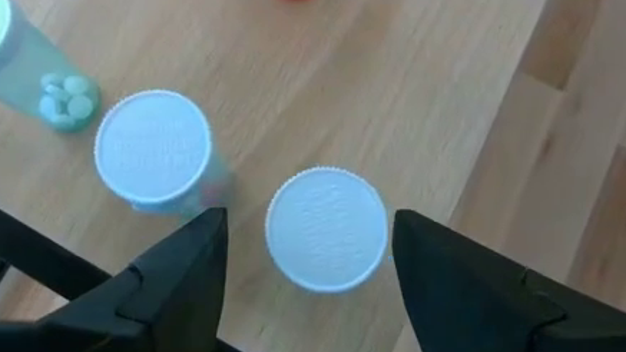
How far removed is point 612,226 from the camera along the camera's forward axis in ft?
1.012

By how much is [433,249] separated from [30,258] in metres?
0.102

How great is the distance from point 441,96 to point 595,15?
0.243m

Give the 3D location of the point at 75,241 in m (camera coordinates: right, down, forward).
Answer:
(-0.081, 0.022, 0.152)

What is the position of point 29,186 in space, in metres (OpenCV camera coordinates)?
(-0.099, 0.004, 0.154)

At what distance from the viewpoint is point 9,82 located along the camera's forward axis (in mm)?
116

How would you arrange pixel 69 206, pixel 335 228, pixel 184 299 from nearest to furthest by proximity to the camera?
pixel 184 299 → pixel 335 228 → pixel 69 206

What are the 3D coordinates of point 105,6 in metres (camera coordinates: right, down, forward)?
(-0.079, -0.065, 0.168)

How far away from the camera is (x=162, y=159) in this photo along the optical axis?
4.21 inches

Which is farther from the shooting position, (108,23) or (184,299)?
(108,23)

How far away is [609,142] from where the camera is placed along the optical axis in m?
0.319

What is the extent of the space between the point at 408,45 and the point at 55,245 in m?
0.134

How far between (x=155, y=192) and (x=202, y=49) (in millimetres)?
80

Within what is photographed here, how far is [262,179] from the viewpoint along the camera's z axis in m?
0.160

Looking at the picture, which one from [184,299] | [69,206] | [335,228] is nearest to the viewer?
[184,299]

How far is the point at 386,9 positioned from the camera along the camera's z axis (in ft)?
0.567

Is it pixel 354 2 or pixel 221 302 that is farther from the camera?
pixel 354 2

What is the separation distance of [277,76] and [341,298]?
0.262 feet

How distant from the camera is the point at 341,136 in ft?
0.537

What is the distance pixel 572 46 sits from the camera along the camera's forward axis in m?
0.331

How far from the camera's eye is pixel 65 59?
5.79 inches

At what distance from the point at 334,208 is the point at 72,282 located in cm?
7.4

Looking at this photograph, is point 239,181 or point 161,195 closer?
point 161,195
